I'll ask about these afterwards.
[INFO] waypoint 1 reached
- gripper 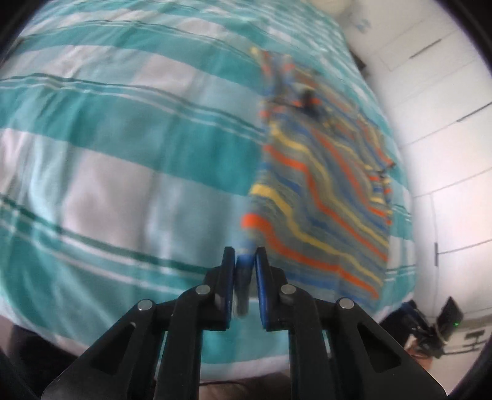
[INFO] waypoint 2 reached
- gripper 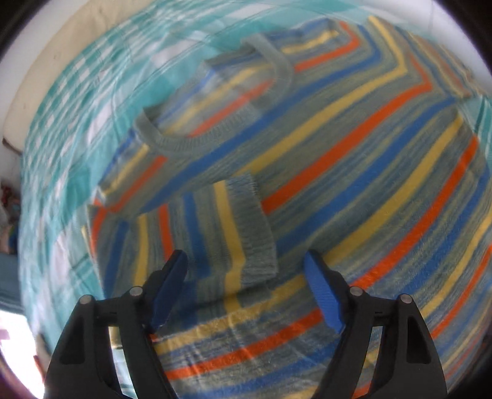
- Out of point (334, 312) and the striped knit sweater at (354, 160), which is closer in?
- Between point (334, 312) and the striped knit sweater at (354, 160), the one closer to the camera is point (334, 312).
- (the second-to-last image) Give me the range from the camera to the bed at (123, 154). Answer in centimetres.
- Judging by eye, the bed at (123, 154) is 13.9 cm from the camera.
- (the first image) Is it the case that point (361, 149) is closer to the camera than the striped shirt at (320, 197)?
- no
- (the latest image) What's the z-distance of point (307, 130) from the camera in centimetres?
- Along the camera's viewing axis, point (307, 130) is 10.6 cm out.
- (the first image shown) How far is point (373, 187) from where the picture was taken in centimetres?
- The camera sees point (373, 187) at a depth of 31.2 cm.
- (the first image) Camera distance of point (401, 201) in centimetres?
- The range from the camera to point (401, 201) is 39.0 cm.
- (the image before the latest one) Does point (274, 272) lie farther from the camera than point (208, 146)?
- no
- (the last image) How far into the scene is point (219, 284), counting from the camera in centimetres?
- Seen from the camera, point (219, 284) lies at a depth of 9.9 cm.
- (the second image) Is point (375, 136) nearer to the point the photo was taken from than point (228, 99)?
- yes
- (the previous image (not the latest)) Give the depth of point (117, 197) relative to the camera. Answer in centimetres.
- Point (117, 197) lies at roughly 12.9 cm from the camera.
